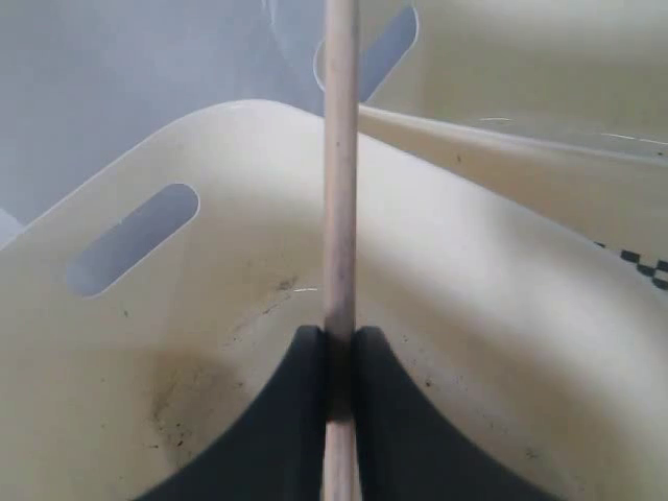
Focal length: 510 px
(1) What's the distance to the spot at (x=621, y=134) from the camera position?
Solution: 36.1 cm
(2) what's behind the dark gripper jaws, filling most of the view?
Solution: a cream-colored bin with dark specks
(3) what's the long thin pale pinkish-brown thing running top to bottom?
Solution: a thin stick, maybe a chopstick or dowel
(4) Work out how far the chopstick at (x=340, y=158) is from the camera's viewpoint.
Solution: 10.3 cm
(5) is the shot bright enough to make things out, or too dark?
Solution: bright enough
